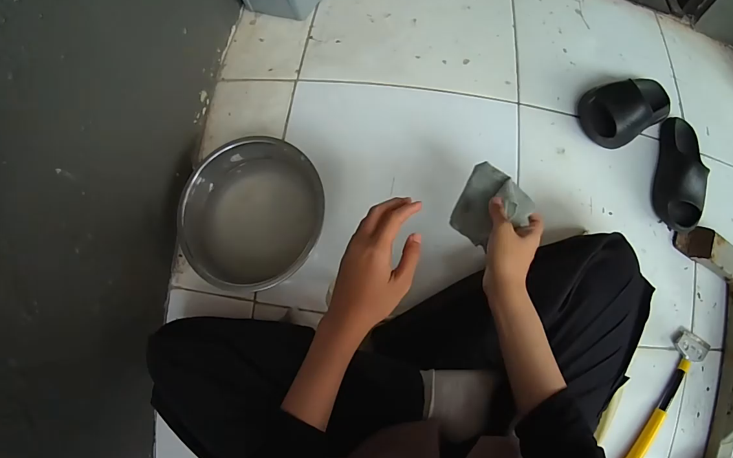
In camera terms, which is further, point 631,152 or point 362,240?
point 631,152

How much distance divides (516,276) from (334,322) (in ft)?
0.622

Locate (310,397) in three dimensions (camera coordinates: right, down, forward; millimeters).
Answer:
(-52, 155, 344)

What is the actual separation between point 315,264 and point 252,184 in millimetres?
167

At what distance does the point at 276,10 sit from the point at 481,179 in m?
0.508

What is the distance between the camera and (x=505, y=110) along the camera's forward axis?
2.113 ft

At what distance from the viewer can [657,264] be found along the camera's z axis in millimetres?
571

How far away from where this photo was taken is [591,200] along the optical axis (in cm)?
60.6

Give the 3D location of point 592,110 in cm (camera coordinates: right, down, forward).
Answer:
(40.1, -21.8, 60.7)

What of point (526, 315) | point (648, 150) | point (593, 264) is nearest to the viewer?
point (526, 315)

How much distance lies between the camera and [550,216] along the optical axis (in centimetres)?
60.5

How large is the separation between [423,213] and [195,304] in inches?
15.84

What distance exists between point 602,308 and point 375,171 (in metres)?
0.398

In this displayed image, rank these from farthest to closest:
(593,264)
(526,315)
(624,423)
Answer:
(624,423) > (593,264) > (526,315)

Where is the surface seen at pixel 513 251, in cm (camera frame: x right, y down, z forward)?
(15.3, 2.2, 39.7)

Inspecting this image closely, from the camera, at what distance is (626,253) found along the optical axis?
461 millimetres

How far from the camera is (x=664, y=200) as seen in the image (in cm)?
55.8

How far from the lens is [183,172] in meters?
0.636

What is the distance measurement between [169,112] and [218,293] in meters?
0.305

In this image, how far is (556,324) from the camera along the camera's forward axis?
1.450 feet

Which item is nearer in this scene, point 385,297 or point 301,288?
point 385,297

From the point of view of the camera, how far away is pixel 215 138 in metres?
0.676

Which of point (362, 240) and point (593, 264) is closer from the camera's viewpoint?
point (362, 240)
